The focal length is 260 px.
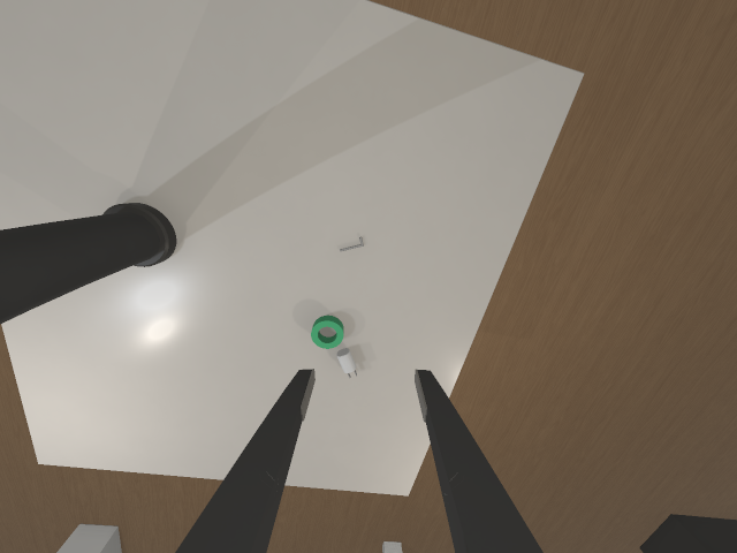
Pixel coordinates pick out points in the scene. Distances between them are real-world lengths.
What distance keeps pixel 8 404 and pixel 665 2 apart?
3103 millimetres

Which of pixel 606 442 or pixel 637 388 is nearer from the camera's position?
pixel 637 388

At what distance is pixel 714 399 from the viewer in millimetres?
1487

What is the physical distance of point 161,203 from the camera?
1.203 feet

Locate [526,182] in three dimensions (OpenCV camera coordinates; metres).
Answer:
(0.237, -0.140, 0.386)

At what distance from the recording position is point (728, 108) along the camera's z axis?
3.178 feet

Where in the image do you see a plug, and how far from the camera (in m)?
(347, 361), 0.449 m

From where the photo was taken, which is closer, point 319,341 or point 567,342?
point 319,341

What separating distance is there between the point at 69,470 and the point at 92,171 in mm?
2003

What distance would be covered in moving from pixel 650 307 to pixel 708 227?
15.77 inches

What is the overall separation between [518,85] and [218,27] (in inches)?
15.03

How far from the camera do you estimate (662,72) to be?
915 millimetres

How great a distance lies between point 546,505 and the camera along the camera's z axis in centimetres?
173.7

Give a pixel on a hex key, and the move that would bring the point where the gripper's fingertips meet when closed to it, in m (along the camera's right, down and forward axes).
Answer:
(354,247), offset (-0.020, -0.098, 0.263)

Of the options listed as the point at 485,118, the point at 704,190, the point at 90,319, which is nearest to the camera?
the point at 485,118

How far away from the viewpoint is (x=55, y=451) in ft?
1.664

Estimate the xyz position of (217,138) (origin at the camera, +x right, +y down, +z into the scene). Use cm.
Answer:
(-20.2, -18.3, 34.4)

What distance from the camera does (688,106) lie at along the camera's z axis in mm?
958

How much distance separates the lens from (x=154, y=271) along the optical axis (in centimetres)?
39.9
